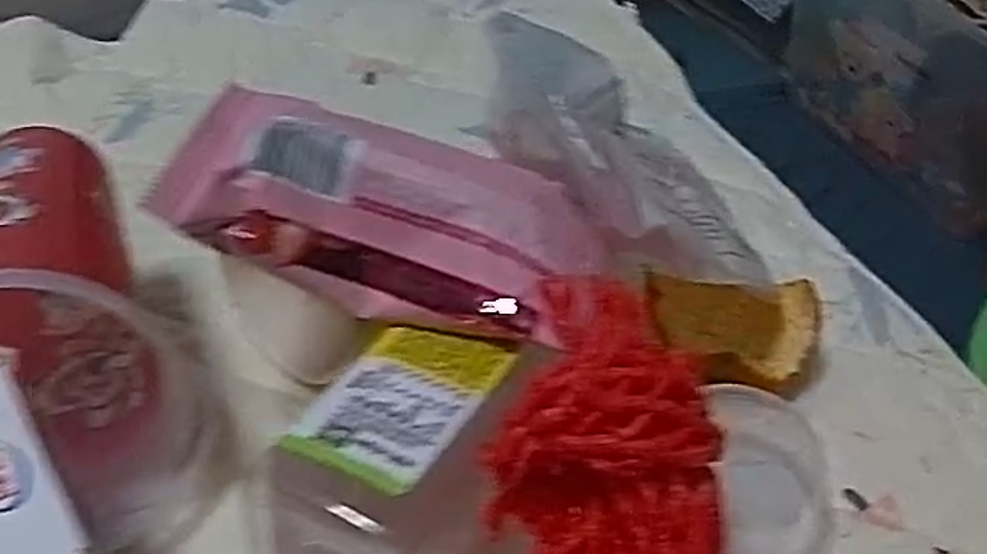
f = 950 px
[request] Does the pink snack bag measure less than 7 cm from side to side? Reply YES or NO.
[reply] YES
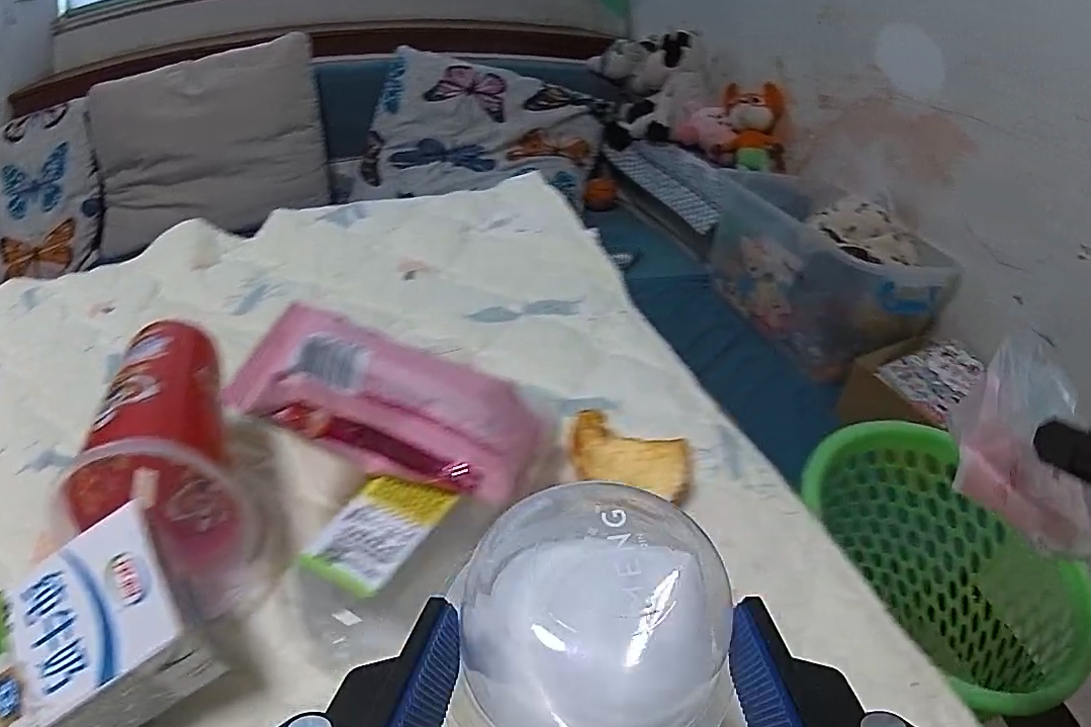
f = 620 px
[request] Does the pink packet seen at (420, 417) measure less than 2 cm from side to side? Reply YES or NO.
[reply] NO
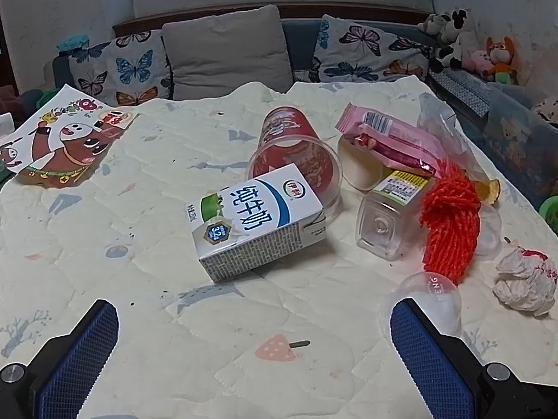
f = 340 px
[request] Does the milk carton measure less than 10 cm from side to side? Reply YES or NO.
[reply] YES
